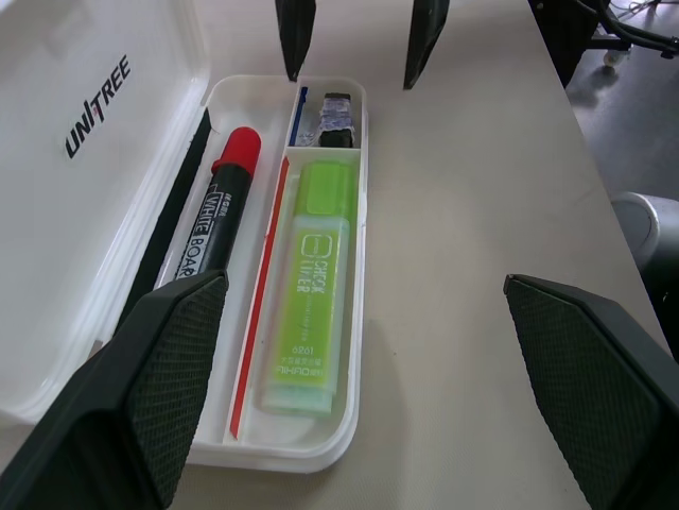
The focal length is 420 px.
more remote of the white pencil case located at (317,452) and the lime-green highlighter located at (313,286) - The lime-green highlighter
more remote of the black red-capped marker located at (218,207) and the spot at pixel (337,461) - The black red-capped marker located at (218,207)
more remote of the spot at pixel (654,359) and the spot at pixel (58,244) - The spot at pixel (58,244)
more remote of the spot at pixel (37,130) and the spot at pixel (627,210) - The spot at pixel (627,210)
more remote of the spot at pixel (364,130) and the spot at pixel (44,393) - The spot at pixel (364,130)
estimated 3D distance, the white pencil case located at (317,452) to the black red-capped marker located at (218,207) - 107 mm
